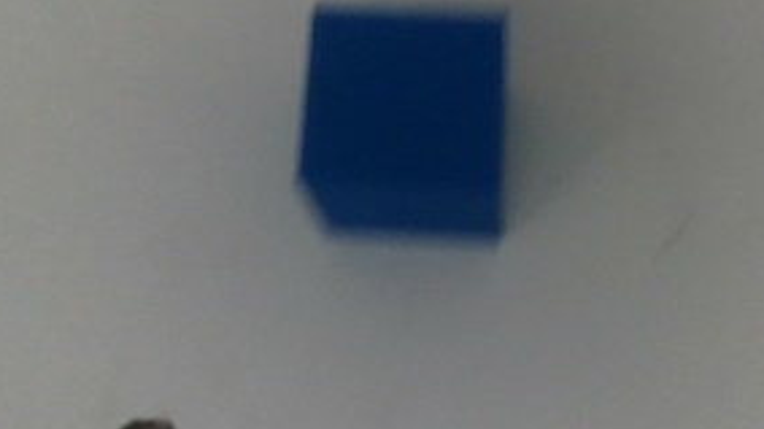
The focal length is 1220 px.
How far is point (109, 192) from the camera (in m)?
0.34
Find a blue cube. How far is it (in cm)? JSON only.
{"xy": [406, 122], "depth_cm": 29.7}
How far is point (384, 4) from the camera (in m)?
0.36
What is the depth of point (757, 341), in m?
0.33
